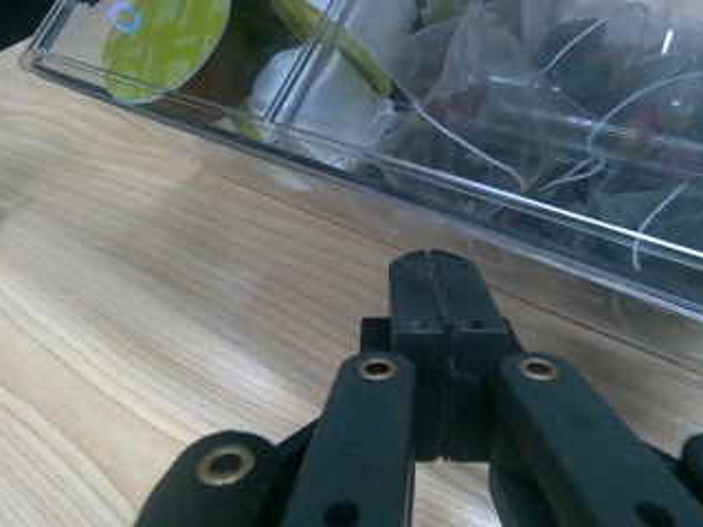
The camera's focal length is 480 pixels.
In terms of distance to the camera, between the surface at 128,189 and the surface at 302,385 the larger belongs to the surface at 128,189.
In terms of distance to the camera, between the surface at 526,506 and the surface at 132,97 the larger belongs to the surface at 132,97.
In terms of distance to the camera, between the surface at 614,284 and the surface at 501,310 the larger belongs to the surface at 501,310.
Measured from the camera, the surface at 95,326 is 0.21 m away.
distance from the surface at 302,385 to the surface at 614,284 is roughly 0.11 m
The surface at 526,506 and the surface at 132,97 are 0.16 m apart.
